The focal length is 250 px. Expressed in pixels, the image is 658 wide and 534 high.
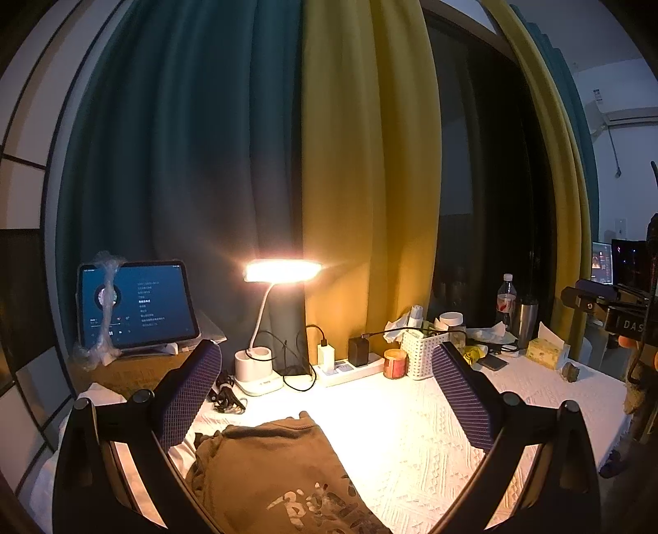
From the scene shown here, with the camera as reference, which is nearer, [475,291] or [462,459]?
[462,459]

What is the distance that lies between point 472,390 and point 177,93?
0.652 meters

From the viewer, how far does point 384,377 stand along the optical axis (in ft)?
1.894

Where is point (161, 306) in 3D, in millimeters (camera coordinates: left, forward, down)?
(308, 398, 65)

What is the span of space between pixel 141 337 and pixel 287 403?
0.315 m

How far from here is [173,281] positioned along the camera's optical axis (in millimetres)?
439

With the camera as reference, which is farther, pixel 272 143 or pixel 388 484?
pixel 272 143

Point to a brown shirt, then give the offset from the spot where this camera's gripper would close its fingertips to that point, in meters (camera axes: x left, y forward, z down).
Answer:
(272, 473), offset (0.076, 0.134, 0.247)

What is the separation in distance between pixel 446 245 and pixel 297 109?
82.2 centimetres

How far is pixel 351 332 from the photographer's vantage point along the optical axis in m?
0.612

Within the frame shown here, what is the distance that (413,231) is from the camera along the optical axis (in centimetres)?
56.7

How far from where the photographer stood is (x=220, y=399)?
43.6 cm

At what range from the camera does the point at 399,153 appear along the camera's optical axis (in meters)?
0.548

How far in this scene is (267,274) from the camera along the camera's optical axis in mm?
405

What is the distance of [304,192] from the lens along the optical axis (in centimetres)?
52.0

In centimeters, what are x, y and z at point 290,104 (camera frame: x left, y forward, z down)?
(8.1, 48.3, -38.1)

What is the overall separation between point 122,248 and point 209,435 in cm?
43.7

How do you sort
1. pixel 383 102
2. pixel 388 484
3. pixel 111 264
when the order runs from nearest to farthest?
pixel 388 484 → pixel 111 264 → pixel 383 102

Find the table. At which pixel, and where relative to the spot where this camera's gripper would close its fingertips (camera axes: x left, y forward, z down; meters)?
(432,460), offset (-0.168, 0.161, 0.265)
